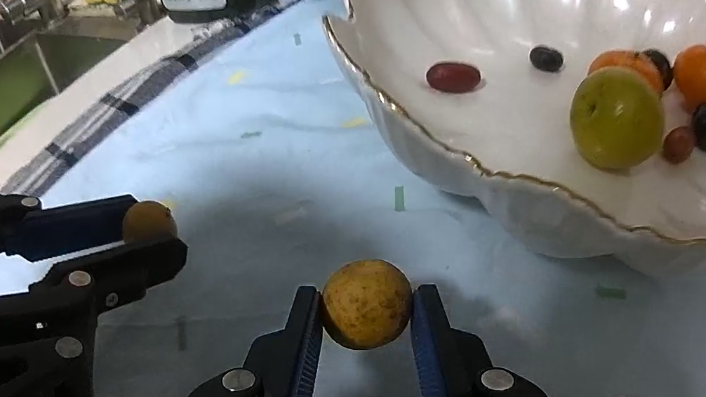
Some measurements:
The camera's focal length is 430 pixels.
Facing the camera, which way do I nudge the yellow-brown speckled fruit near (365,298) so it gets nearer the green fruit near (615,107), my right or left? left
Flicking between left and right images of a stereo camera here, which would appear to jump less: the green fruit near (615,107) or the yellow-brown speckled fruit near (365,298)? the green fruit
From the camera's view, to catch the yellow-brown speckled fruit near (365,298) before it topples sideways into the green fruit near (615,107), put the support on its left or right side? right
